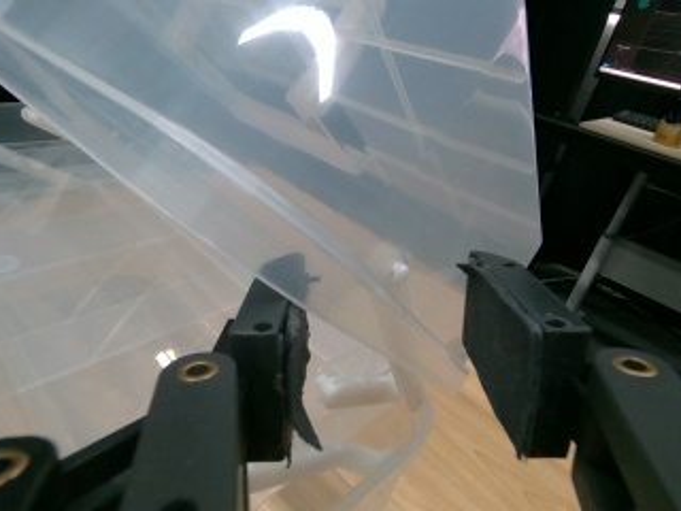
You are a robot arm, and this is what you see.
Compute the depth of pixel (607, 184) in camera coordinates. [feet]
5.6 feet.

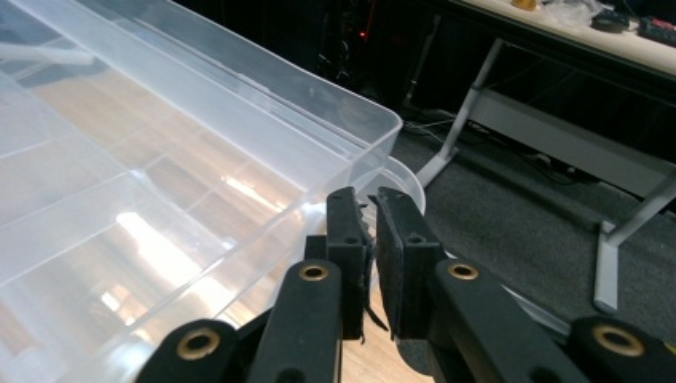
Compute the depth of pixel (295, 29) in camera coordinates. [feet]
4.6 feet.

